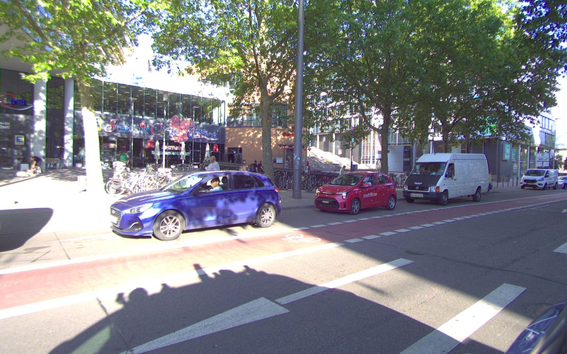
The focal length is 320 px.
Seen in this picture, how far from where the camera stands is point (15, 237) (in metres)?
6.55

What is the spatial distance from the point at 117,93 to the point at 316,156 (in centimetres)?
4007

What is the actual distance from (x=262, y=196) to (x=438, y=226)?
15.9ft

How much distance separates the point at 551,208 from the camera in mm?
13729

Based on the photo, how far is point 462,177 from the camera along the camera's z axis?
53.2 feet

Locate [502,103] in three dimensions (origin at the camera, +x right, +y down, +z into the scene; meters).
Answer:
(19.25, -6.25, 28.65)

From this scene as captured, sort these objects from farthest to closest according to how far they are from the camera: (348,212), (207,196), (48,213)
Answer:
(348,212) → (48,213) → (207,196)

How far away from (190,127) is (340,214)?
35511 mm

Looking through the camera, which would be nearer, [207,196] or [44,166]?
[207,196]

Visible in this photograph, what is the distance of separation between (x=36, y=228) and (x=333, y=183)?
8.95 metres

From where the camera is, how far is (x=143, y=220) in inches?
255

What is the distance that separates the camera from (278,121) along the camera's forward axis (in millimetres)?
50191

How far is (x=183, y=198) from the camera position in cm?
700

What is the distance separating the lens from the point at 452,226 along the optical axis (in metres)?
8.86

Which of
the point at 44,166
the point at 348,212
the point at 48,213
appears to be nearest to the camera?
the point at 48,213

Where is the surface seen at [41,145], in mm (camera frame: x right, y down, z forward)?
(-19986, -2530, 26180)

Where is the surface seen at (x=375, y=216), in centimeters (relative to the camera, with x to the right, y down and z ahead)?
(298, 123, 1055)

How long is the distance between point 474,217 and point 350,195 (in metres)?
3.98

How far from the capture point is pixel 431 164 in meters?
17.0

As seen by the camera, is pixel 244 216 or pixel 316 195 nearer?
pixel 244 216

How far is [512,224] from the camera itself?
30.8ft

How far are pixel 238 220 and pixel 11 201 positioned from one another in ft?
28.2

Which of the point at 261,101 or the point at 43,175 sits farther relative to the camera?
the point at 43,175
